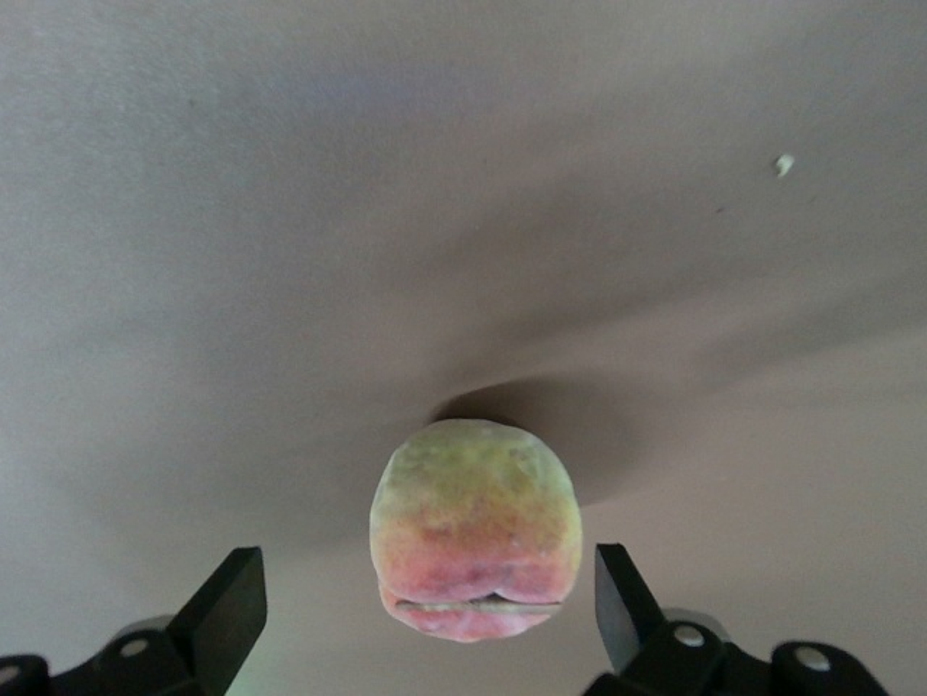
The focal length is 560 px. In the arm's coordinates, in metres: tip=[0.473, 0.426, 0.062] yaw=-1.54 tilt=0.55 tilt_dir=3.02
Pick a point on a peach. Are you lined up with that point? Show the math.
Peach: at (475, 531)
Going straight down, the gripper lands at: (440, 483)
Error right in the picture ≈ 0.013 m
Error up in the picture ≈ -0.008 m
Picture right, in the arm's axes = (cos(yaw), sin(yaw)) = (cos(-1.54), sin(-1.54)) = (0.031, -1.000)
Picture up, in the arm's axes = (-sin(yaw), cos(yaw)) = (1.000, 0.031)
Move = error right × picture right + error up × picture up = 0.013 × (0.031, -1.000) + (-0.008) × (1.000, 0.031) = (-0.008, -0.013) m
Target = tip + move = (0.473, 0.426) + (-0.008, -0.013) = (0.465, 0.413) m
Length of the move = √((-0.008)² + (-0.013)²) = 0.015 m
Lined up (within 0.02 m)? 0.015 < 0.02, so yes
